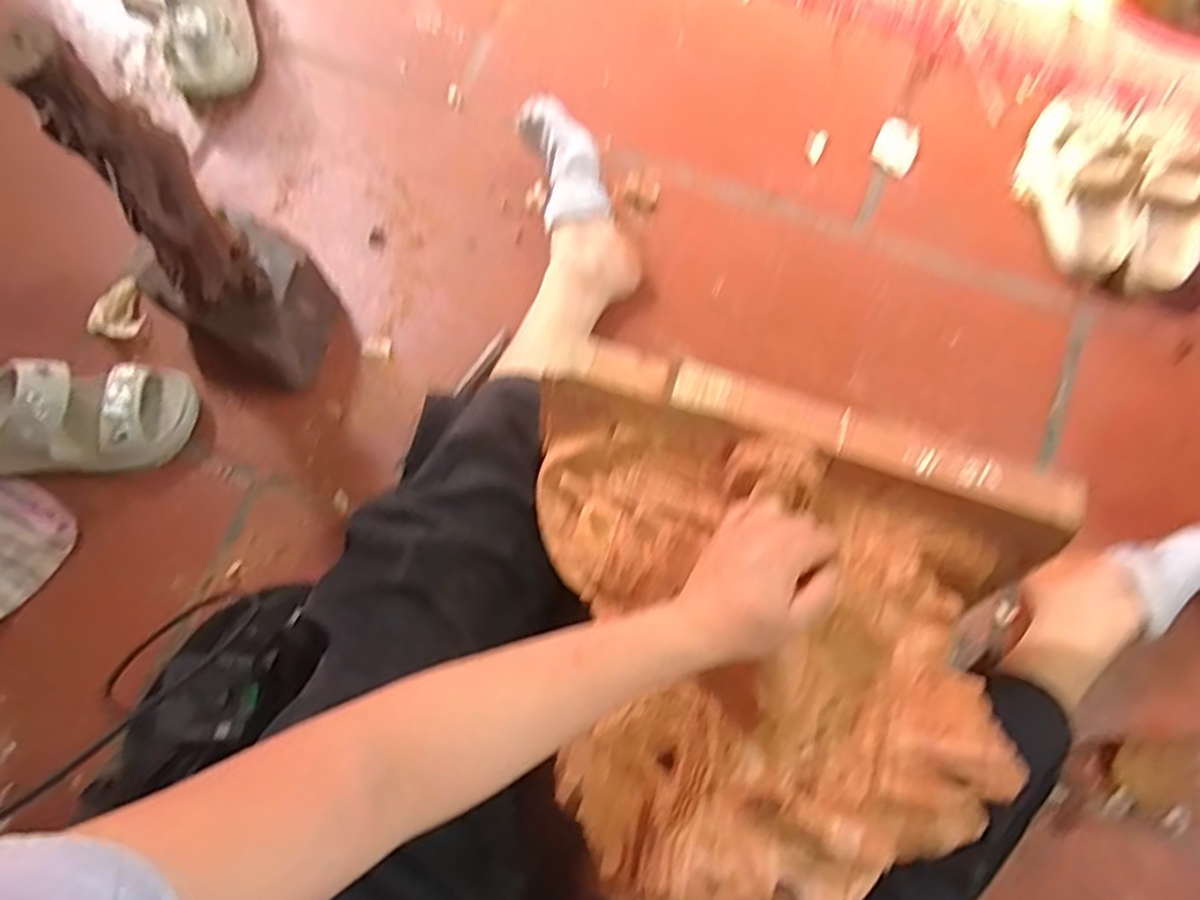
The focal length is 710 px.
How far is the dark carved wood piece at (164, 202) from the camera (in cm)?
63.7
